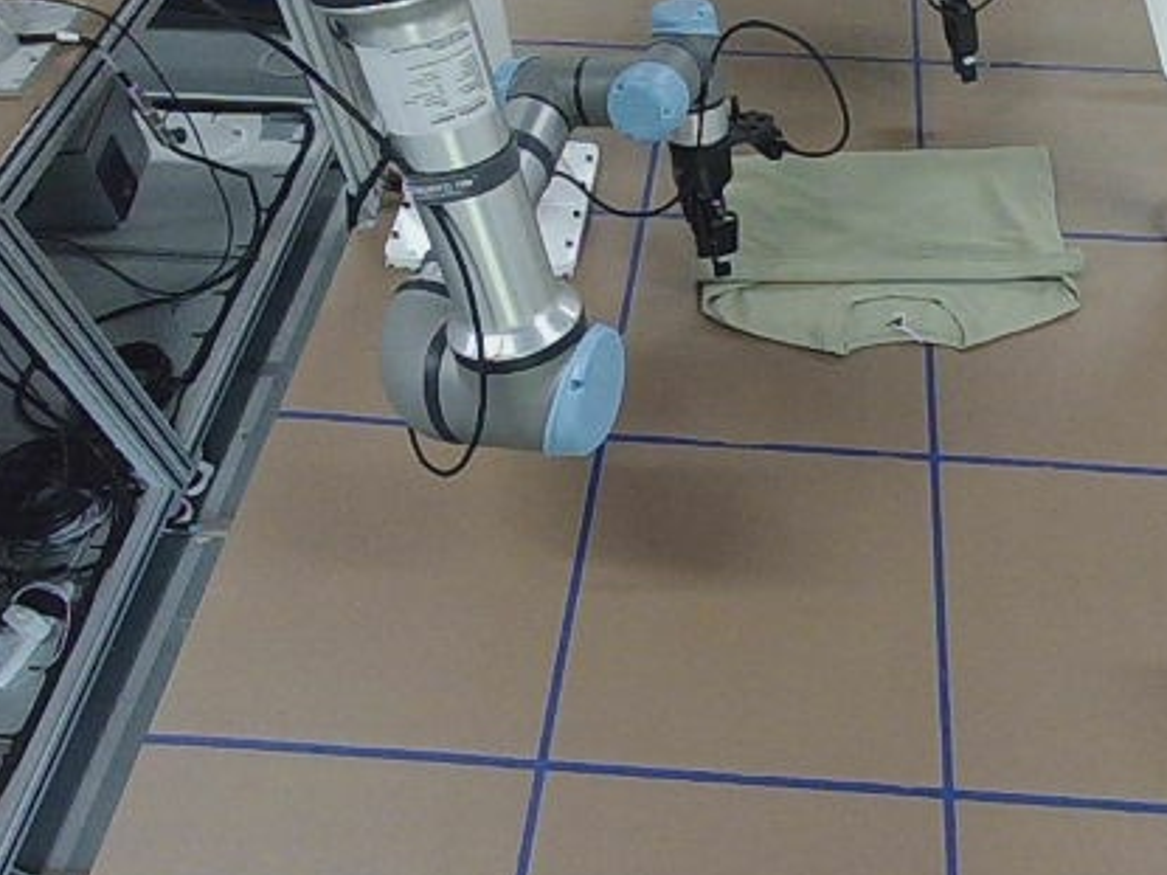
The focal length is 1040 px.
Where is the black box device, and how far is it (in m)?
(99, 175), 2.419 m
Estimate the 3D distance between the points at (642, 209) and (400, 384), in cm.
65.9
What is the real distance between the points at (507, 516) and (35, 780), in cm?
116.9
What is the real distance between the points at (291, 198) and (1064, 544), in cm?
216.9
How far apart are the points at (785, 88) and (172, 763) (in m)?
1.265
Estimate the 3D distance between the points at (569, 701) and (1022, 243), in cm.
86.2
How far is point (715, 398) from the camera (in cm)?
129.1
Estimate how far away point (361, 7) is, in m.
0.646
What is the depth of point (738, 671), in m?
1.080
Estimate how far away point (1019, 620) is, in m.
1.115
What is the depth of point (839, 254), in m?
1.423
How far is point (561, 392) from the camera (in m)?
0.854
